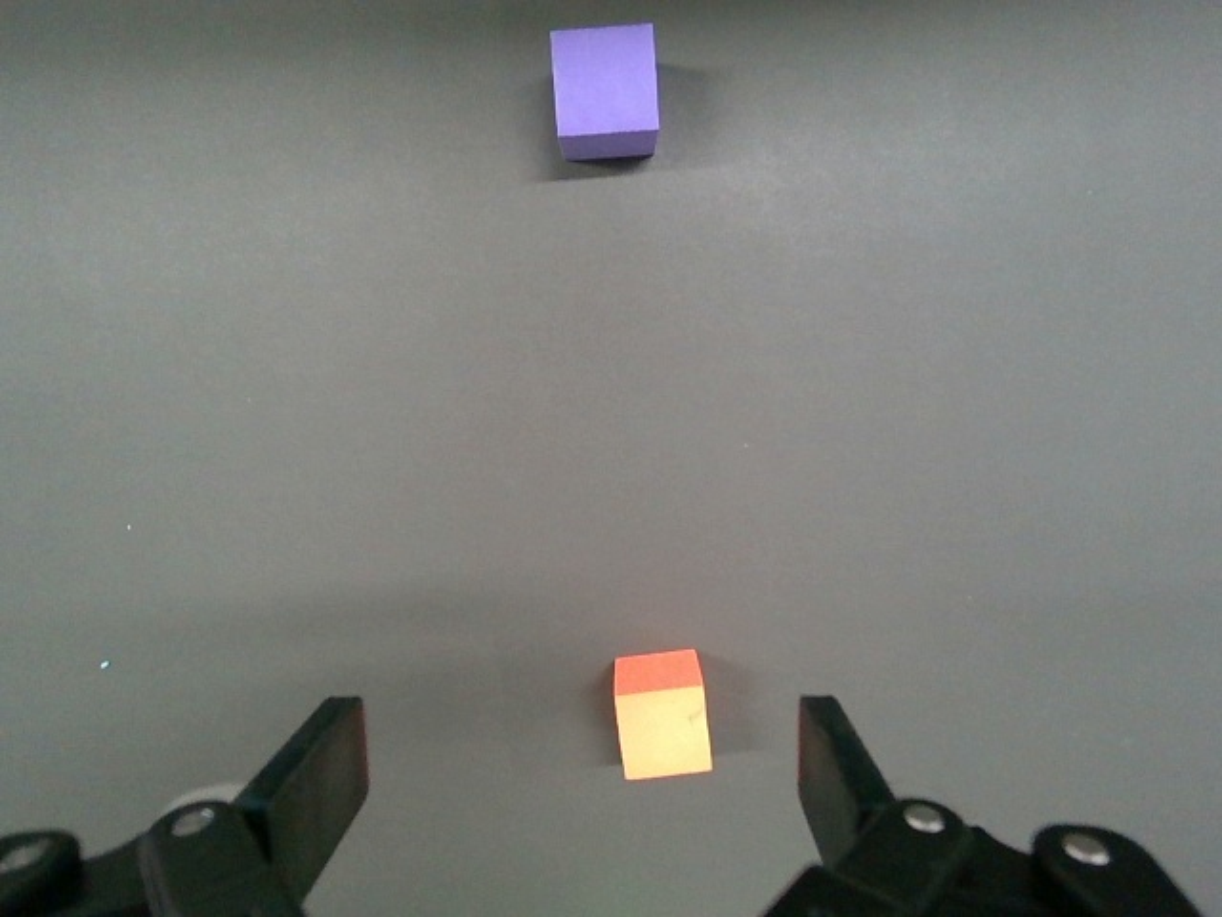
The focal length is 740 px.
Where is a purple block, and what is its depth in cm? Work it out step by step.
Location: (604, 67)
Endpoints: (556, 96), (655, 89)
Size in pixels = √((655 − 556)² + (96 − 89)²) = 99 px
Actual size ≈ 6.0 cm
Depth = focal length × actual size / size in pixels = 740 × 6.0 / 99 = 44.8 cm
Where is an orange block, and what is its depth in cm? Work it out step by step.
Location: (659, 686)
Endpoints: (654, 655), (668, 774)
Size in pixels = √((668 − 654)² + (774 − 655)²) = 120 px
Actual size ≈ 8.1 cm
Depth = focal length × actual size / size in pixels = 740 × 8.1 / 120 = 50.0 cm
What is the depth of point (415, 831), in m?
0.58
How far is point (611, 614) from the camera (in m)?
0.55
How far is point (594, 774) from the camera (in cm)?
57.0
